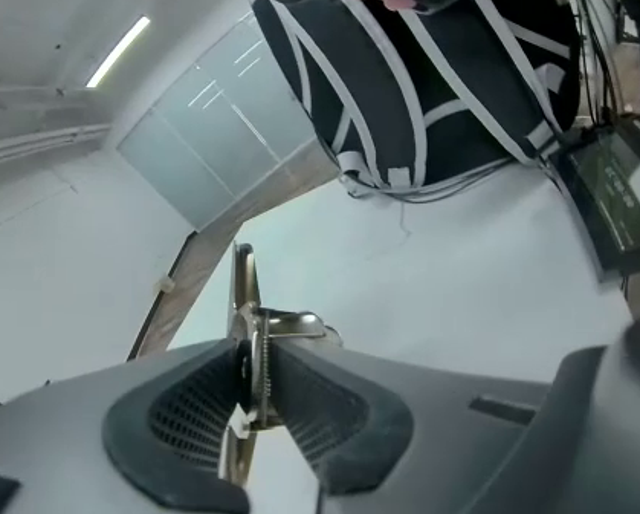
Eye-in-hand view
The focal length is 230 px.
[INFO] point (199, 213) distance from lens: 397.6 centimeters
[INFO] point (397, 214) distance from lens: 29.4 centimeters
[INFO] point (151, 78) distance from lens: 252.9 centimeters
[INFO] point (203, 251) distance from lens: 315.7 centimeters
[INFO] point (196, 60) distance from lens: 258.3 centimeters
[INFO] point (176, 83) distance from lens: 268.8 centimeters
